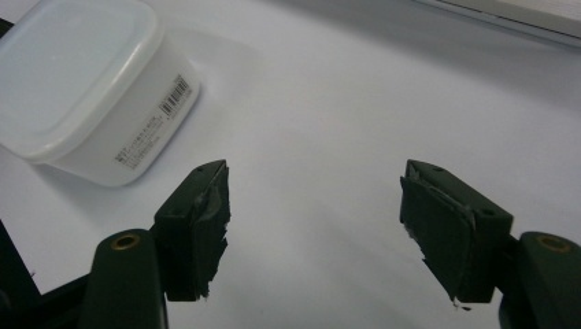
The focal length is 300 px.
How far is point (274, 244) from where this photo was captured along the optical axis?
0.166 meters

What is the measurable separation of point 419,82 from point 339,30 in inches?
2.90

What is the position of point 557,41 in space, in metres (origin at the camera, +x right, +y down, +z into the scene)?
(0.154, -0.071, 0.170)

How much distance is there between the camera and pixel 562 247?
0.063m

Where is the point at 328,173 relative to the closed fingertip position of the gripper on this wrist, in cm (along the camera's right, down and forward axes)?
(1.4, -0.3, 6.3)

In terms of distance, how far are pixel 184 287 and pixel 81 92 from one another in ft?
0.466

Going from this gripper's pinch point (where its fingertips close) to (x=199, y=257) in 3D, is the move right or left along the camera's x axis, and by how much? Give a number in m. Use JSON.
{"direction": "left", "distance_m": 0.031}

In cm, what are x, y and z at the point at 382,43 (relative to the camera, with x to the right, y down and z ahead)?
(6.4, -8.4, 20.3)

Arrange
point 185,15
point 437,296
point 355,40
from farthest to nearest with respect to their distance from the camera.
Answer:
point 185,15 > point 355,40 > point 437,296

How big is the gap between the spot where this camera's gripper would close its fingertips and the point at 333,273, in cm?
6.3

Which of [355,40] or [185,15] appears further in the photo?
[185,15]

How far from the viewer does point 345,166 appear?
174 mm

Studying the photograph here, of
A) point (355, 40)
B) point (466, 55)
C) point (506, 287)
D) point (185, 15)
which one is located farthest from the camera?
point (185, 15)

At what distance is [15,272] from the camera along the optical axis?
198mm

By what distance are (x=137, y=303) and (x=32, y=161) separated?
14.9 centimetres

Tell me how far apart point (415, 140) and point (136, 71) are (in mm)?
161

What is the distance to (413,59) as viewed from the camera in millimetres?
192

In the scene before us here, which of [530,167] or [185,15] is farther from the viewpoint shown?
[185,15]

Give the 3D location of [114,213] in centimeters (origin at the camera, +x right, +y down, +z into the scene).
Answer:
(-12.0, 3.3, 20.2)

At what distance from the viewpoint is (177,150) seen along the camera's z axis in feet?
0.692

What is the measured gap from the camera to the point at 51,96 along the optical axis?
0.542 feet

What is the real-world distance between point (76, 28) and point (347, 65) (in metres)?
0.176

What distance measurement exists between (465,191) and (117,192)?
0.699 feet

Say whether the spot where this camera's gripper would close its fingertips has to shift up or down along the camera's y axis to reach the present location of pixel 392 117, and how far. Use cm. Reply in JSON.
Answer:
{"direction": "up", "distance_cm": 3.7}

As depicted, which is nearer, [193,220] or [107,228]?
[193,220]

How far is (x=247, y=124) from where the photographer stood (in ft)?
0.671

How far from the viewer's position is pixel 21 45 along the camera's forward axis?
19.1 cm
